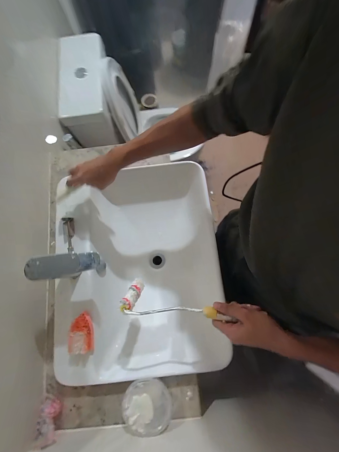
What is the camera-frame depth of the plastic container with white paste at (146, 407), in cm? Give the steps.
Edge pixels: (147, 379), (147, 437)
Actual size parallel to the image plane ≈ 14.4 cm
Size in the image = 437 - 379 = 58 px
Focal length ≈ 190 px
Depth = focal length × actual size / size in the image = 190 × 14.4 / 58 = 47.2 cm
